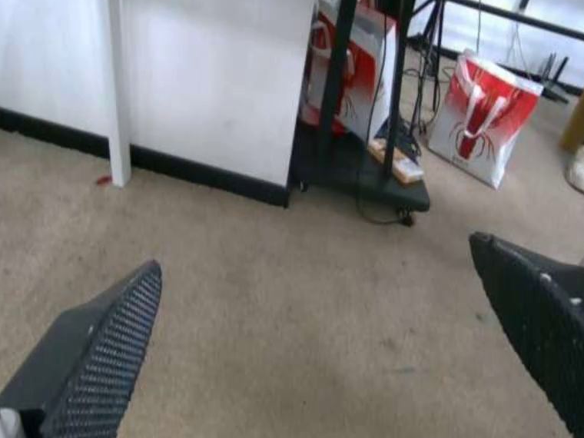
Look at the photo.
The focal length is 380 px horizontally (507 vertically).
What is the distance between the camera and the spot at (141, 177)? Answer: The spot at (141, 177) appears at a camera distance of 99.5 cm.
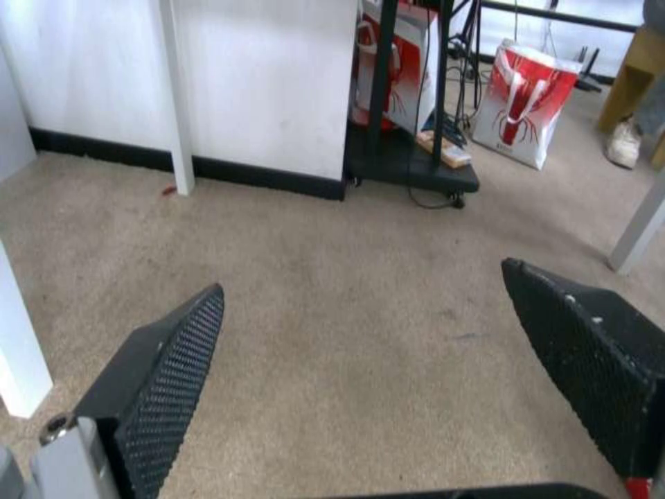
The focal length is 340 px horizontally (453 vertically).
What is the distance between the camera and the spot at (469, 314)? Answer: The spot at (469, 314) appears at a camera distance of 75.0 cm.
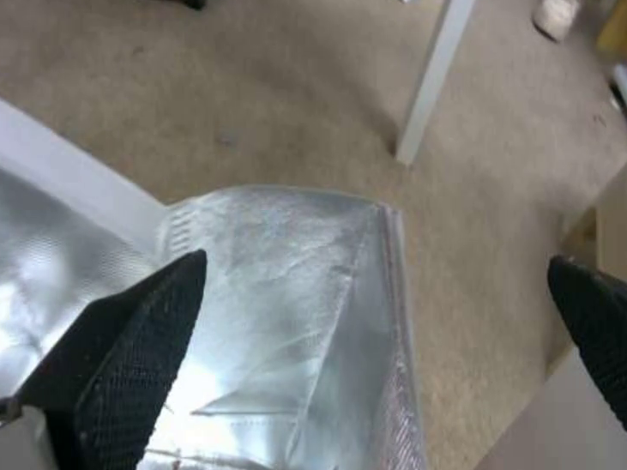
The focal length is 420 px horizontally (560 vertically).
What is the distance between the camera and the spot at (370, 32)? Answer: The spot at (370, 32) appears at a camera distance of 95.6 cm.
